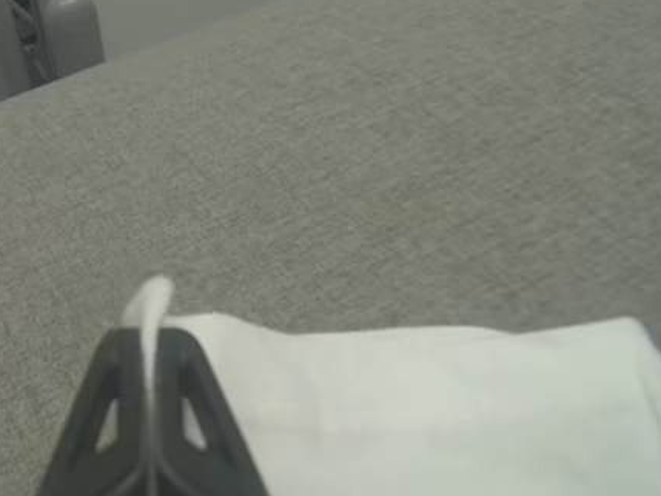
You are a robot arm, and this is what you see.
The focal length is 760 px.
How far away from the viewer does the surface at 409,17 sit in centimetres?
28.4 centimetres

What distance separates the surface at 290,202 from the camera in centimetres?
20.8 centimetres

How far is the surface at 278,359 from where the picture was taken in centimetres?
14.7 centimetres

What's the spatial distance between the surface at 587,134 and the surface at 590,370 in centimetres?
9.4 centimetres

